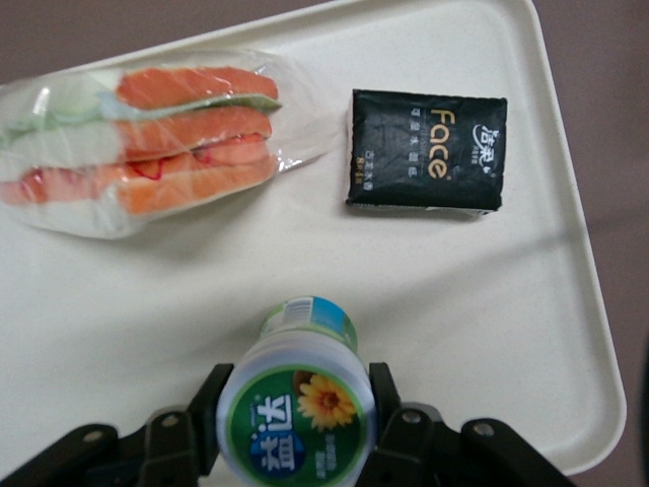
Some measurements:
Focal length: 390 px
Operator: What's the distance between the cream tray at (487, 324) and the green gum at (297, 410)? Measure in centimeters.
Robot: 12.8
Operator: Give the depth of the green gum at (297, 410) relative to the camera. Measure in centimeters.
Robot: 12.5
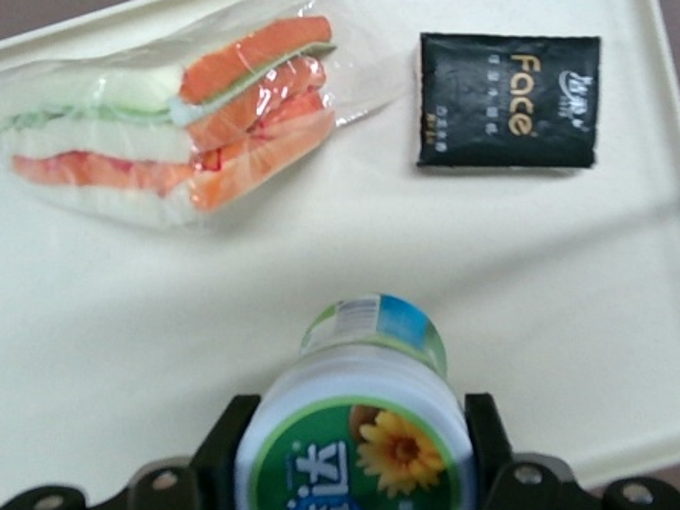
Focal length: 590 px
Operator: What's the distance between the sandwich at (168, 110) and the green gum at (355, 458)? Measure in centimeters.
Robot: 10.2
Operator: Give the depth of the spot at pixel (560, 151) relative to the camera. Measure in centimeters.
Robot: 22.6
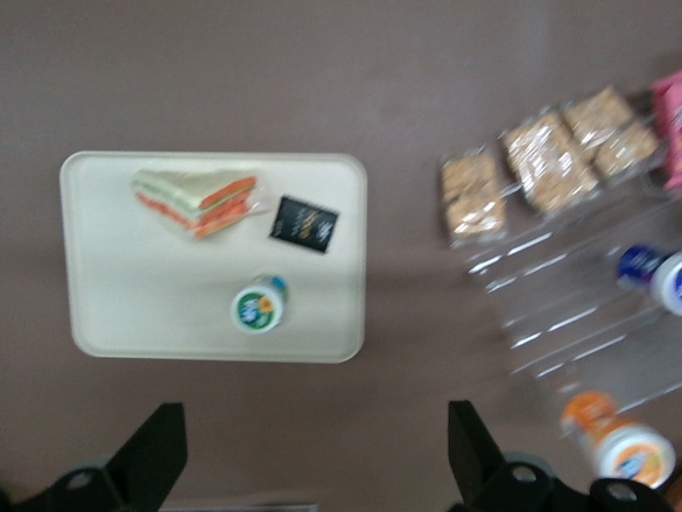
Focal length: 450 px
Operator: What's the distance between the spot at pixel (122, 76) and the tray at (122, 310)? Measure in centimeters.
Robot: 29.6
Operator: Give the depth of the tray at (122, 310) relative to the camera. Measure in centimeters.
Robot: 59.4
